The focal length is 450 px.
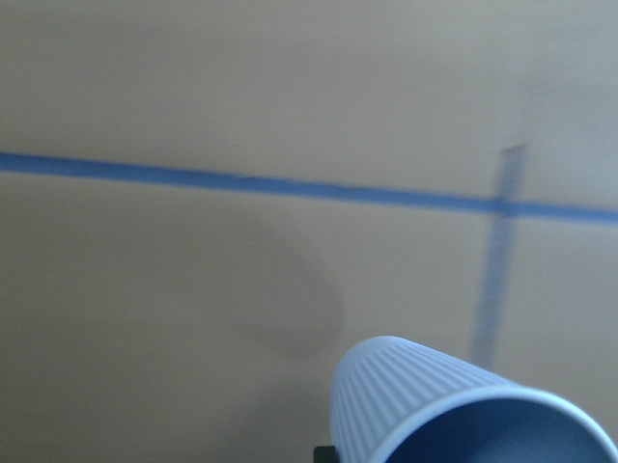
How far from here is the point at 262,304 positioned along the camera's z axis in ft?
0.820

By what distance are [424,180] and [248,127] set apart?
0.343ft

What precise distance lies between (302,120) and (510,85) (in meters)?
0.125

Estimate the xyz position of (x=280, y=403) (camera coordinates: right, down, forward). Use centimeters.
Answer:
(-1.6, 9.6, 25.4)

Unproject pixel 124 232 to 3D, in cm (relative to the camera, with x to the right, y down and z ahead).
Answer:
(-9.8, -0.1, 23.8)

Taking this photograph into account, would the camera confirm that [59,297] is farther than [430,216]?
No

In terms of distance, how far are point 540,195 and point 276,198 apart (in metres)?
0.159

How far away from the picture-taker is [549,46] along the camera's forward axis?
0.872ft

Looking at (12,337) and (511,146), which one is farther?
(511,146)

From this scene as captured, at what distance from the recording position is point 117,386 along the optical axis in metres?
0.241

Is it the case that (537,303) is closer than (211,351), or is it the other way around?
(211,351)

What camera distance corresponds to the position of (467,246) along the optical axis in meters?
0.266

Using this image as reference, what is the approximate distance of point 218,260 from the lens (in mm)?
246

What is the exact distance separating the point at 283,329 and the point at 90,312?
10.3cm

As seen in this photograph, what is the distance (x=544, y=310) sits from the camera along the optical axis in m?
0.276

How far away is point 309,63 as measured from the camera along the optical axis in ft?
0.810

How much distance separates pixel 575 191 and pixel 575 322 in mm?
82

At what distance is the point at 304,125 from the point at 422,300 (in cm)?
12.2

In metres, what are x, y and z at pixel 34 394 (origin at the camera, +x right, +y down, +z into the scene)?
(-0.145, 0.085, 0.235)

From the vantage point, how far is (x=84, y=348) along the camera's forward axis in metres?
0.238

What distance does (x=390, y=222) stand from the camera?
0.259m
